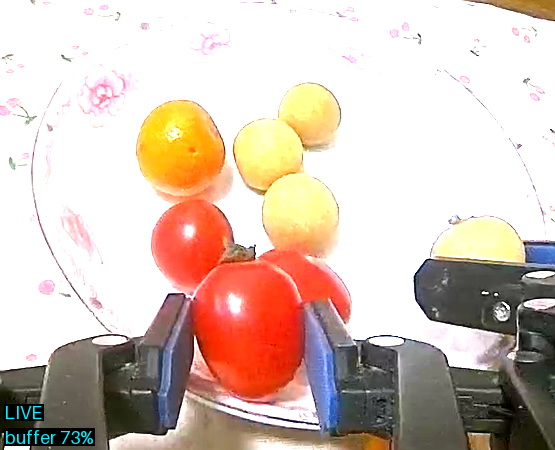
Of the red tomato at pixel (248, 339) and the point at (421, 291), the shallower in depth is the red tomato at pixel (248, 339).
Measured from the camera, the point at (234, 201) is 239 millimeters away.
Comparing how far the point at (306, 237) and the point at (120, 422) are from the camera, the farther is the point at (306, 237).
